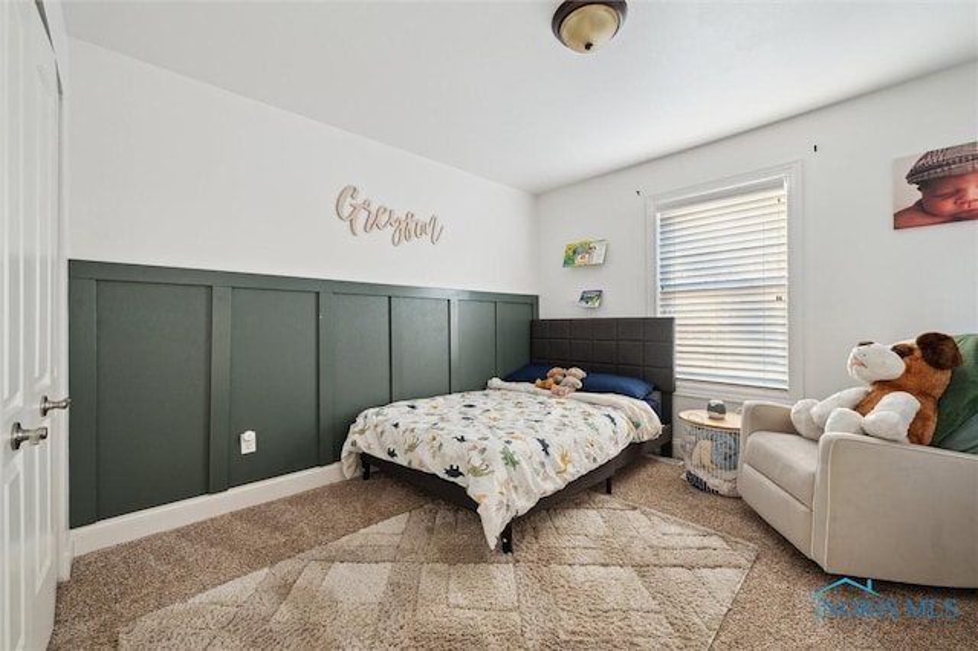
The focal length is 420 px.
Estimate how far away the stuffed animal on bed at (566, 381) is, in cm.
347.9
